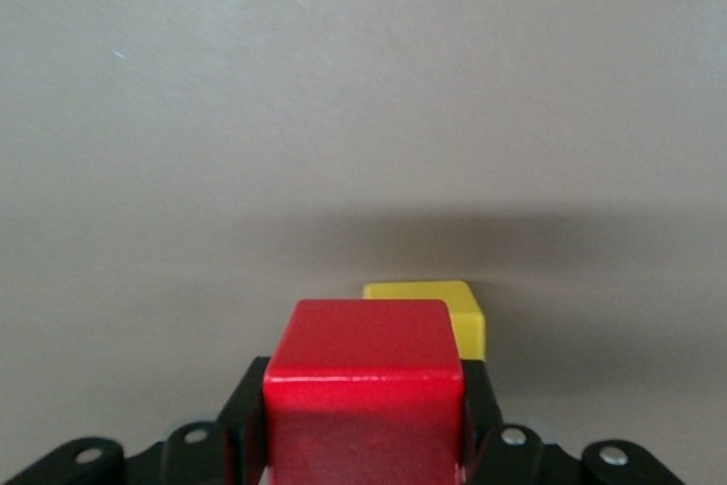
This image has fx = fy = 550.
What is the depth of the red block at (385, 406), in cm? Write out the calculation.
True span: about 4.8 cm
Endpoints: (265, 406), (461, 406)
Span in the image = 461 - 265 = 196 px
Distance = focal length * true span / span in the image = 550 * 4.8 / 196 = 13.5 cm
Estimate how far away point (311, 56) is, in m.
0.256
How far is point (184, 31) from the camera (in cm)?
25.3
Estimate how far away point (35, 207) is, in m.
0.260
